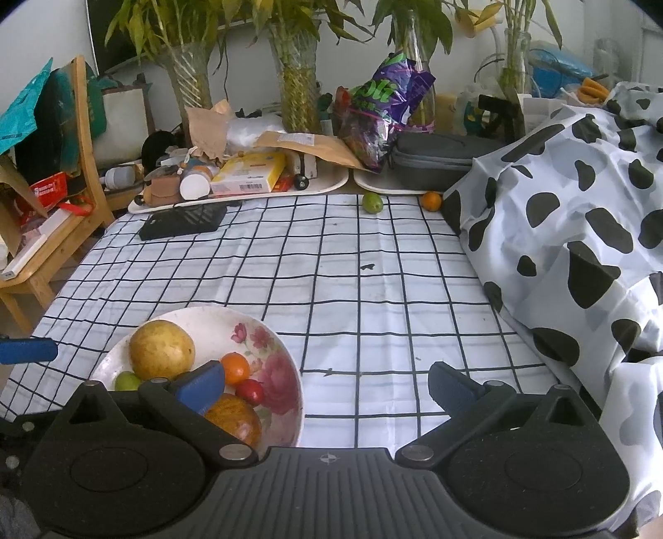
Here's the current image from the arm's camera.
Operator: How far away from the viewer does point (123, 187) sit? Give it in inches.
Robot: 32.6 inches
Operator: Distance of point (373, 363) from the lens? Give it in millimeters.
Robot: 251 millimeters
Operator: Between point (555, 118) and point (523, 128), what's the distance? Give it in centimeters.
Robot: 11.5 centimeters
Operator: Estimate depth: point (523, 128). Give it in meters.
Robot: 0.398 meters
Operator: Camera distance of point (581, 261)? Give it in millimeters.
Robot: 210 millimeters
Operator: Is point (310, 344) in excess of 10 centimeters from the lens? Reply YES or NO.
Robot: YES
